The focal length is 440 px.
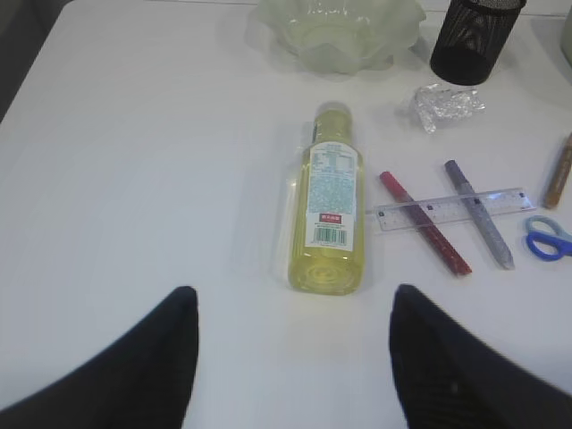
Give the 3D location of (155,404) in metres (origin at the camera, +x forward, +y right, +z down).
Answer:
(0.087, -0.026, 0.040)

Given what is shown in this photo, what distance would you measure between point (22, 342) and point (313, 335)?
0.230 meters

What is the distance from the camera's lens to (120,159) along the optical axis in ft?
1.548

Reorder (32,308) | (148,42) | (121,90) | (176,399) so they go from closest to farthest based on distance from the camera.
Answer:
(176,399)
(32,308)
(121,90)
(148,42)

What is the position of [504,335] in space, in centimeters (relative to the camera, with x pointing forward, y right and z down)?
(37.1, 18.2, 11.4)

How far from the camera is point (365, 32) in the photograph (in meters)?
0.629

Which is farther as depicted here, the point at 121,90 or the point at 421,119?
the point at 121,90

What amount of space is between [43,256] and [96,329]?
0.091 m

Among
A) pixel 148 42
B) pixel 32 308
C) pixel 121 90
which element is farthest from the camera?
pixel 148 42

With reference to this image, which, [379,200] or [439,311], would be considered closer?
[439,311]

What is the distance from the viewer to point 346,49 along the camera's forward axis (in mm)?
603

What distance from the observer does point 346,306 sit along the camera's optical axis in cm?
38.0

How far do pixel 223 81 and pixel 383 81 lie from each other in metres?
0.208

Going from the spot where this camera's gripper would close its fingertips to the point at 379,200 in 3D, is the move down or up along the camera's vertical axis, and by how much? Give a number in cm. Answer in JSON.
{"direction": "up", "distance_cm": 3.1}

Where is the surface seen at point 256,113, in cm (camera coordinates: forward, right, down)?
(52.8, -3.6, -10.4)

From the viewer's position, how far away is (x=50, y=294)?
374 mm

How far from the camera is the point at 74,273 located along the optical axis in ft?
1.271

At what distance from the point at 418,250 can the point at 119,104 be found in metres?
0.378

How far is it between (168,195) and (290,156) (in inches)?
5.38

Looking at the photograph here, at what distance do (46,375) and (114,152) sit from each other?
233 mm

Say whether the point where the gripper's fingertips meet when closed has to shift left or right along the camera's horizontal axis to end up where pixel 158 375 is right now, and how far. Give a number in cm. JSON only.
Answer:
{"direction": "left", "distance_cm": 2.8}

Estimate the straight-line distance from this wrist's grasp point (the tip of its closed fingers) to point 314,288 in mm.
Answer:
260

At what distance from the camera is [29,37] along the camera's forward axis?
675 mm

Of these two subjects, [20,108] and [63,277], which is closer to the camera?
[63,277]

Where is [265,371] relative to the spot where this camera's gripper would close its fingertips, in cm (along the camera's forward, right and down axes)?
(22.3, -1.9, 10.2)

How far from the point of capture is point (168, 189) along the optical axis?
450 mm

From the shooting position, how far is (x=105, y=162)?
468 mm
